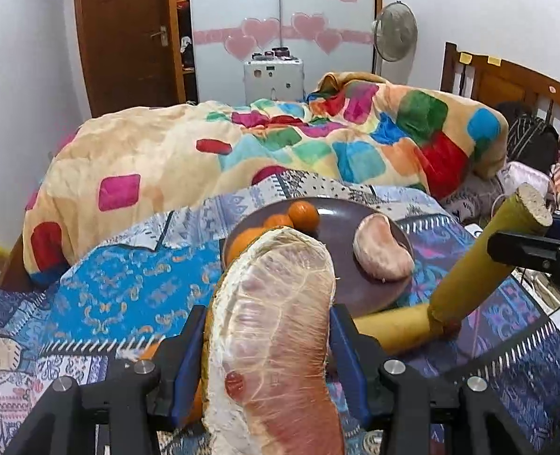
The patterned blue cloth at (114, 293) lies at roughly 10 inches from the camera.
Checking the spot at pixel (354, 301) against the large peeled pomelo segment at (277, 358), the one with less depth is the large peeled pomelo segment at (277, 358).
Relative to the camera, the spot at pixel (240, 288) sits at a depth of 4 inches.
Relative to the camera, the spot at pixel (437, 452) sits at a depth of 5 inches.
Comparing the spot at pixel (161, 1) with the spot at pixel (512, 254), the object at greater depth is the spot at pixel (161, 1).
In this image, the depth of the spot at pixel (209, 104) is roughly 36 inches.
From where the picture was taken, the spot at pixel (184, 44) is about 65 inches away.
